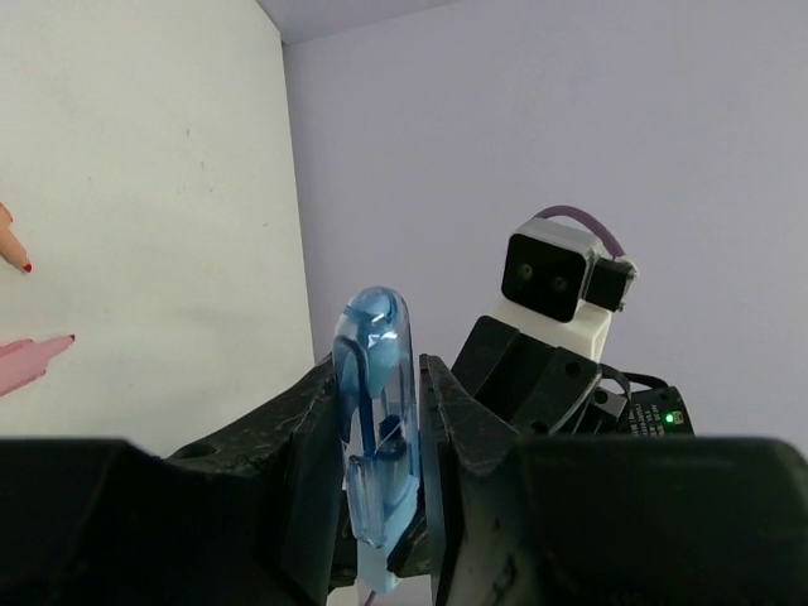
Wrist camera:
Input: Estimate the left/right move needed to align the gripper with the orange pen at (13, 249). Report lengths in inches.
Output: It comes to 9.7 in left.
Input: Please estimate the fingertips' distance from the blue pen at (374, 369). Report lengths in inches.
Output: Roughly 1.0 in.
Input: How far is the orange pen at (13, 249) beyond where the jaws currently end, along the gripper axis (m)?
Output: About 0.144 m, forward only.
